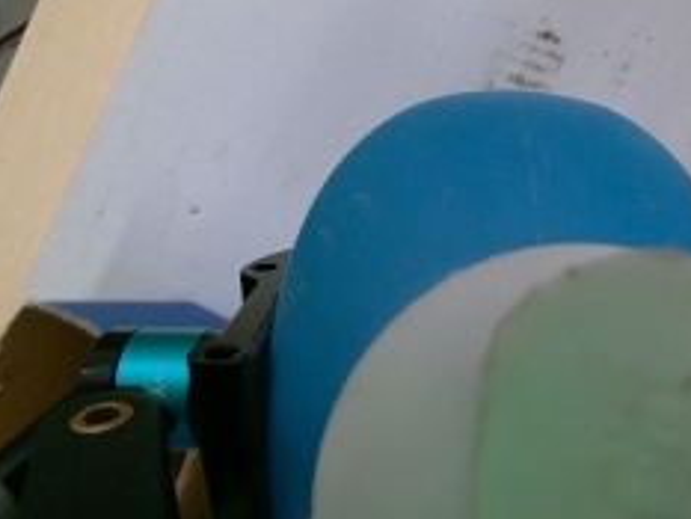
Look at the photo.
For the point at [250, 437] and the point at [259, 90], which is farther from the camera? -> point at [259, 90]
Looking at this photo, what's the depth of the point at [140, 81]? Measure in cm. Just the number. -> 47.0
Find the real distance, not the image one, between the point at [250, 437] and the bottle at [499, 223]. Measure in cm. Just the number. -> 4.3
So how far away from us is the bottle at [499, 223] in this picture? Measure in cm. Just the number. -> 7.8
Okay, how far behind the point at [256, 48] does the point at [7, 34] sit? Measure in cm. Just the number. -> 86.6
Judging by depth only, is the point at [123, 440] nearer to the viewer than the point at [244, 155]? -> Yep
